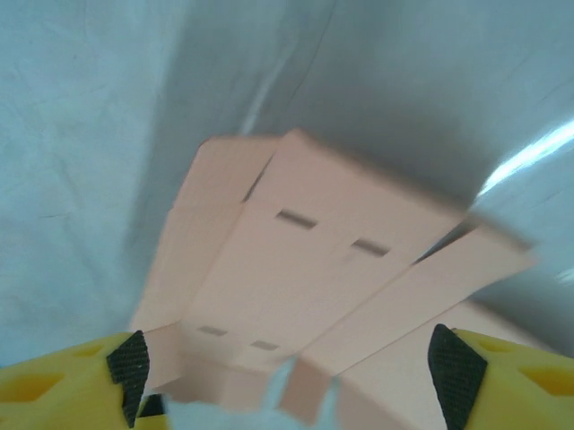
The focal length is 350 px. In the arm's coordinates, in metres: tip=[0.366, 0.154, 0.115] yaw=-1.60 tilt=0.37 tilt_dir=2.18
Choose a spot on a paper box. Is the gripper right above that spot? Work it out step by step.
Paper box: at (305, 270)
Going straight down, the gripper lands at: (350, 158)
Error right in the image ≈ -0.020 m
Error up in the image ≈ -0.085 m
Image right, in the arm's axes = (cos(yaw), sin(yaw)) = (cos(-1.60), sin(-1.60)) = (-0.029, -1.000)
Image up, in the arm's axes = (-sin(yaw), cos(yaw)) = (1.000, -0.029)
Move = error right × image right + error up × image up = -0.020 × (-0.029, -1.000) + (-0.085) × (1.000, -0.029) = (-0.084, 0.022) m
New position = tip + move = (0.366, 0.154) + (-0.084, 0.022) = (0.282, 0.176) m
Distance to move = √((-0.084)² + 0.022²) = 0.087 m
Lined up (within 0.02 m)? 0.087 ≥ 0.02, so no
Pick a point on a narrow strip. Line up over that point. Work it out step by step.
Narrow strip: at (421, 287)
Going straight down, the gripper lands at: (350, 158)
Error right in the image ≈ 0.051 m
Error up in the image ≈ -0.079 m
Image right, in the arm's axes = (cos(yaw), sin(yaw)) = (cos(-1.60), sin(-1.60)) = (-0.029, -1.000)
Image up, in the arm's axes = (-sin(yaw), cos(yaw)) = (1.000, -0.029)
Move = error right × image right + error up × image up = 0.051 × (-0.029, -1.000) + (-0.079) × (1.000, -0.029) = (-0.080, -0.049) m
New position = tip + move = (0.366, 0.154) + (-0.080, -0.049) = (0.286, 0.105) m
Distance to move = √((-0.080)² + (-0.049)²) = 0.094 m
Already lined up (within 0.02 m)? 0.094 ≥ 0.02, so no
